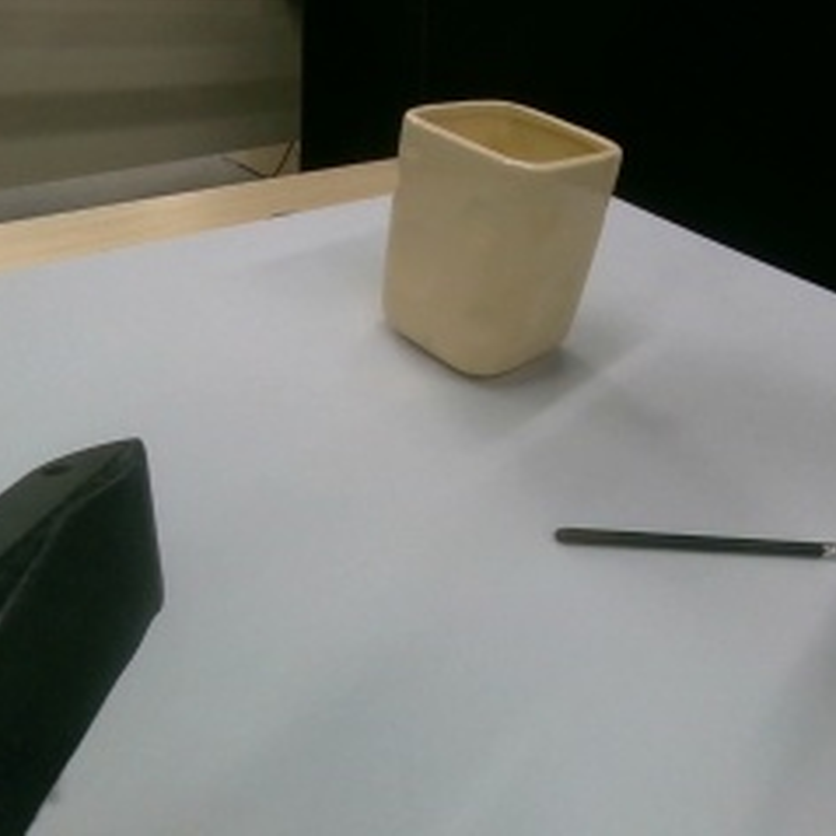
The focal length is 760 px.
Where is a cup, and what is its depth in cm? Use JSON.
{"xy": [505, 176], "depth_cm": 31.1}
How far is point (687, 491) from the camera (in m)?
0.33
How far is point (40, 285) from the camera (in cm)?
37.9
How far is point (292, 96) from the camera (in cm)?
173.0
